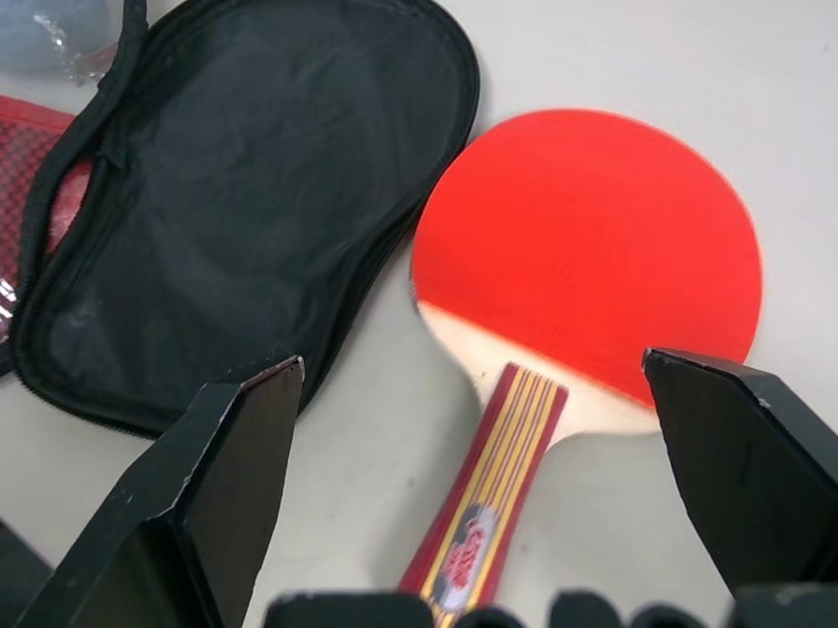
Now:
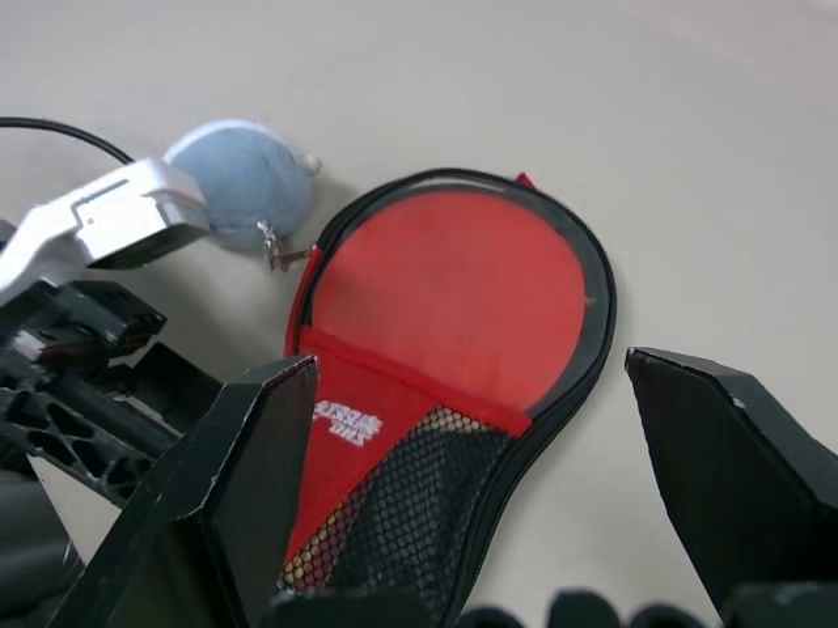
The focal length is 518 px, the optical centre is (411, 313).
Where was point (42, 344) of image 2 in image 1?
out of view
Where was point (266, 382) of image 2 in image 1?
on the gripper
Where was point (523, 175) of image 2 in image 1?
out of view
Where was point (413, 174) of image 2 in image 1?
out of view
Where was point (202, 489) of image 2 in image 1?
on the gripper
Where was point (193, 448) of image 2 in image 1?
on the gripper
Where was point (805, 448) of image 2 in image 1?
on the gripper
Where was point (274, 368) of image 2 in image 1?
on the gripper
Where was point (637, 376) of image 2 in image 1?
on the gripper
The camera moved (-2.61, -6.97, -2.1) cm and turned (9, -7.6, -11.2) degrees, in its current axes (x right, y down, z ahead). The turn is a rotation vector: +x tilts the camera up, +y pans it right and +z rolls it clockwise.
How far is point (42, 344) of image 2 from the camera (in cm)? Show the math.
In image 1: out of view, so can't triangulate
Estimated depth ≈ 17.4 cm
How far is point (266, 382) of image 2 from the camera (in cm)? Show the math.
In image 1: it moves with the camera, so can't triangulate
Estimated depth ≈ 8.1 cm
